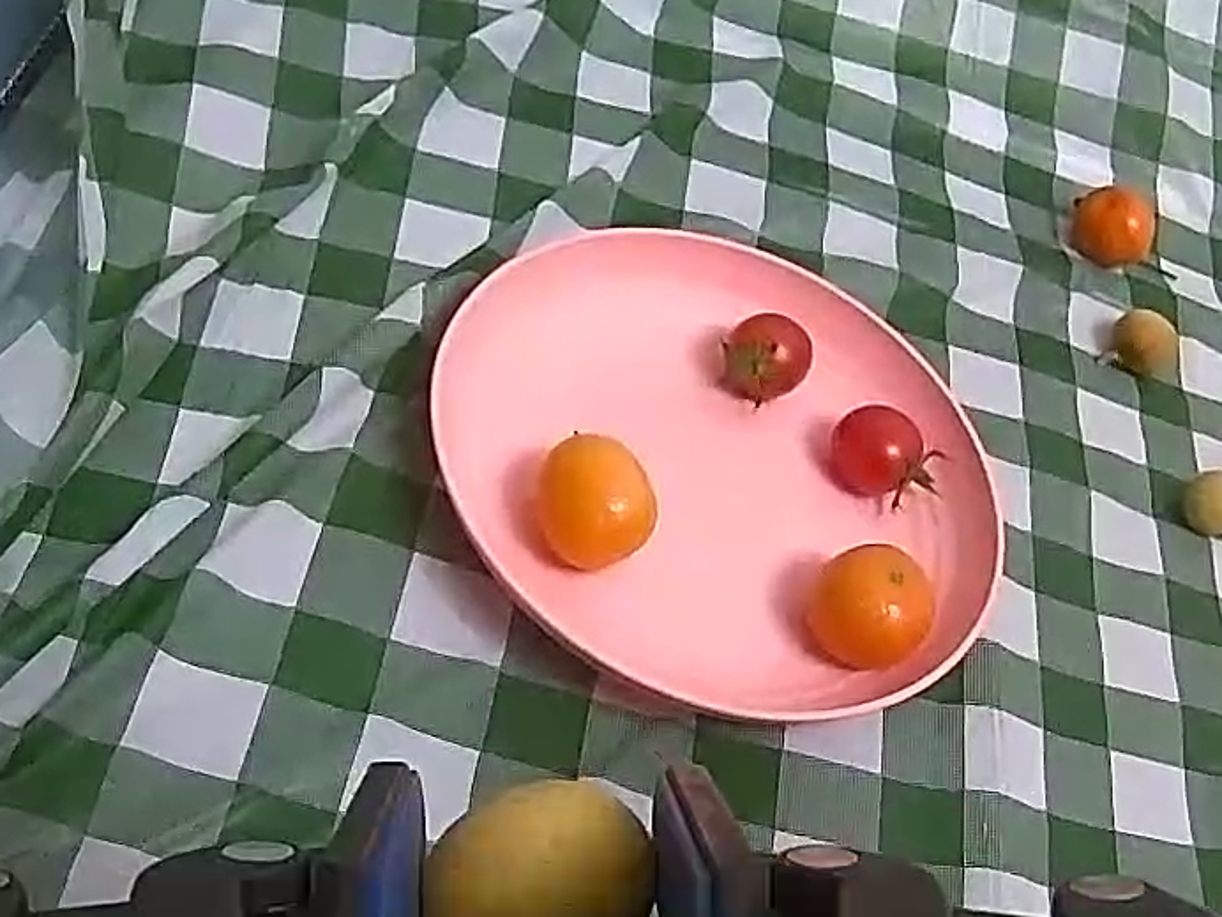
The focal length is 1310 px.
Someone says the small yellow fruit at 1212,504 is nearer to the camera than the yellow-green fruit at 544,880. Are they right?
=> No.
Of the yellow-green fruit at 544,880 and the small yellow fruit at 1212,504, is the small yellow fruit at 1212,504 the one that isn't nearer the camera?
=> Yes.
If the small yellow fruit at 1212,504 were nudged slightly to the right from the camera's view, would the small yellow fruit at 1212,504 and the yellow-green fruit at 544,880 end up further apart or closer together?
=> Further apart.
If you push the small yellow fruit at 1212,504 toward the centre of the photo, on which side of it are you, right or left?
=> Right.
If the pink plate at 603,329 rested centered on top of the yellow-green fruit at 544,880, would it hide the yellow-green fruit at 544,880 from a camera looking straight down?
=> Yes.
